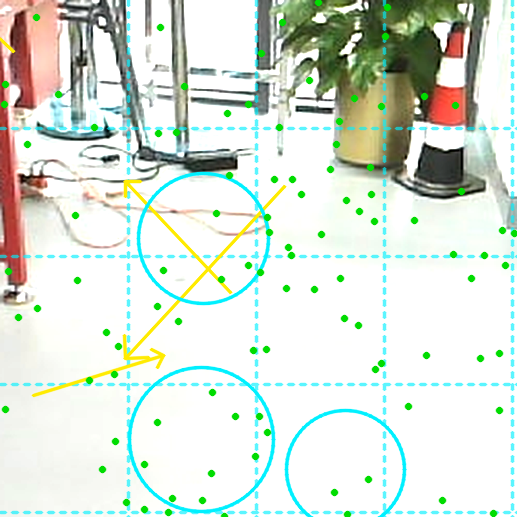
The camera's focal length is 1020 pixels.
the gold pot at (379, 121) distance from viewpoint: 3.35 m
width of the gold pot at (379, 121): 0.25 m
